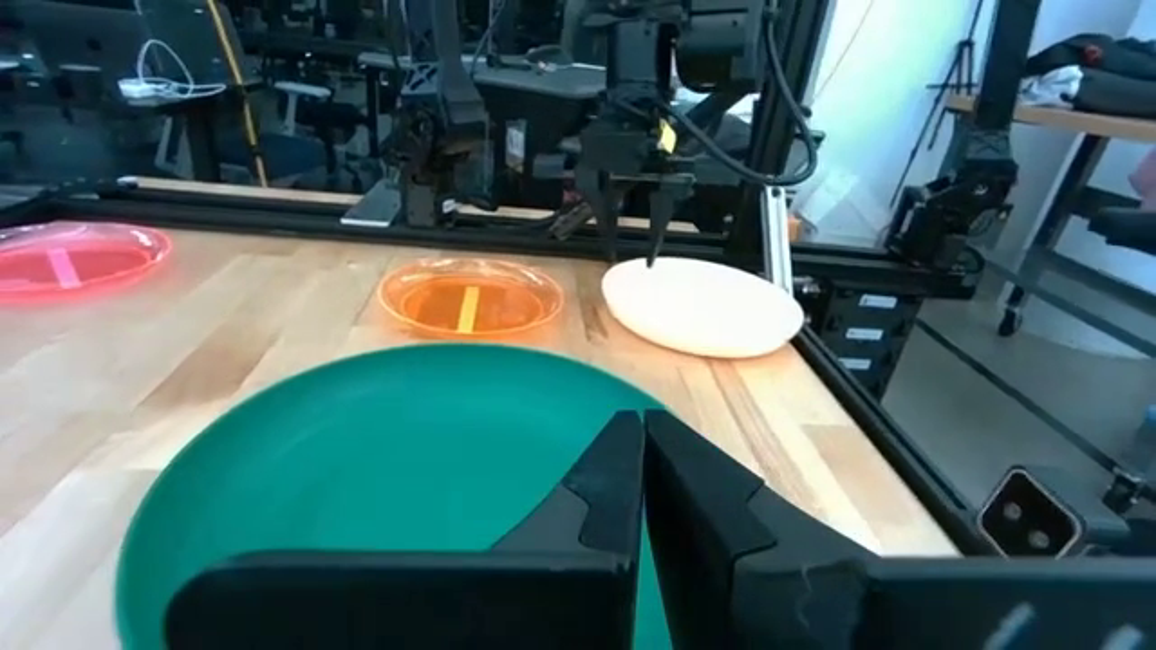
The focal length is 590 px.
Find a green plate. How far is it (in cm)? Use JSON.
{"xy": [427, 436], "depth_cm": 32.9}
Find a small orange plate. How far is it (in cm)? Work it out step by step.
Location: (459, 298)
Endpoints: (378, 297), (562, 297)
Apparent size = 562 - 378 = 184 px
Physical size ≈ 15.7 cm
Depth = focal length * physical size / apparent size = 590 * 15.7 / 184 = 50.3 cm
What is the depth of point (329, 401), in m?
0.31
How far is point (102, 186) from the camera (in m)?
0.62
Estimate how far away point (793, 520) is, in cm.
6.4
